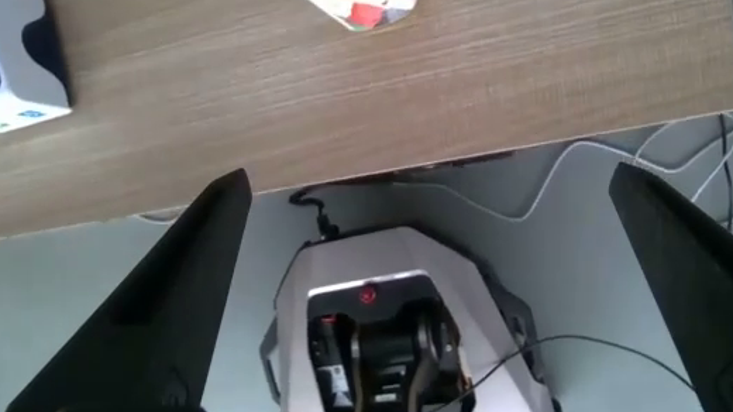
For my depth test, please say which of the surface at x=726, y=154 and the surface at x=315, y=83 is the farther object.
1: the surface at x=315, y=83 2: the surface at x=726, y=154
2
Find the depth of the surface at x=62, y=319.
1: 137.7 cm 2: 31.7 cm 3: 66.1 cm
1
How much more distant from the viewpoint is the surface at x=128, y=254 than the surface at x=154, y=284?
1: 65.9 cm 2: 121.4 cm 3: 223.7 cm
2
Depth to the surface at x=344, y=40, please.
1: 64.5 cm 2: 10.2 cm 3: 18.9 cm 4: 34.9 cm
4
